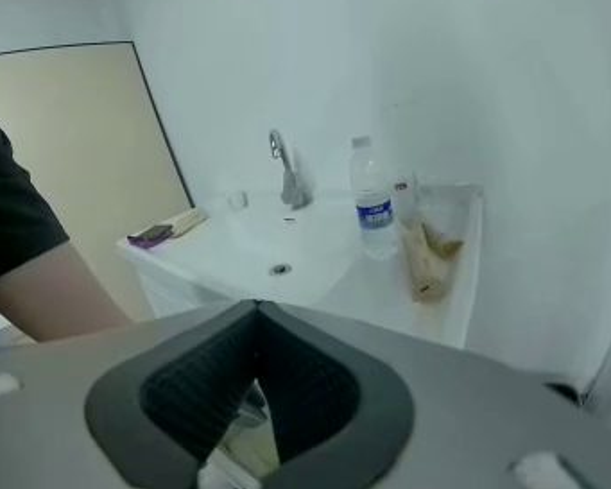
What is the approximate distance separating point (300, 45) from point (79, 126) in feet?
3.70

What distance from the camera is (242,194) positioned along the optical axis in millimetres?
1058

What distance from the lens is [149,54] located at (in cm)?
104.5

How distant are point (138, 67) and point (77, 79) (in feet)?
1.19

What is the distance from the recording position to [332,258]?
65.2 centimetres

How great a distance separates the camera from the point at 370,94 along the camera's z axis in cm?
62.9

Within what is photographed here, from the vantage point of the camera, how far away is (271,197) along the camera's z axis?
39.51 inches

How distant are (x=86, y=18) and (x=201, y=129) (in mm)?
1301

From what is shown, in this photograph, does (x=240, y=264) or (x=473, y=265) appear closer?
(x=473, y=265)

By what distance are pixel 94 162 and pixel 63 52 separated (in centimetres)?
63.4

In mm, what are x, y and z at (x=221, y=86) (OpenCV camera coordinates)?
(-323, -606, 894)

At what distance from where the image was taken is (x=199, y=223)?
100.3 cm

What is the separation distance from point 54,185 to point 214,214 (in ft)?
2.54

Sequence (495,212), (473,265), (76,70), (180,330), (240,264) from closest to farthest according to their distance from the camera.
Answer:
1. (180,330)
2. (473,265)
3. (495,212)
4. (240,264)
5. (76,70)

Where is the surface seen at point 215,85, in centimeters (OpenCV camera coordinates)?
(-35.1, -62.4, 90.4)

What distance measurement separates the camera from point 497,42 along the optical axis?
415 mm

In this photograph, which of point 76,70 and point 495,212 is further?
point 76,70

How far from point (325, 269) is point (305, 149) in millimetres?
408

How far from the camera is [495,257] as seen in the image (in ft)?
2.17

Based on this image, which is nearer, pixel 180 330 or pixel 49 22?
pixel 180 330

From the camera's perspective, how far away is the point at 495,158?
54.9cm

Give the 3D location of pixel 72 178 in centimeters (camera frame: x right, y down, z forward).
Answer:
(-107.3, -24.9, 95.7)

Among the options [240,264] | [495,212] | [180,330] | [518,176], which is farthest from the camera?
[240,264]
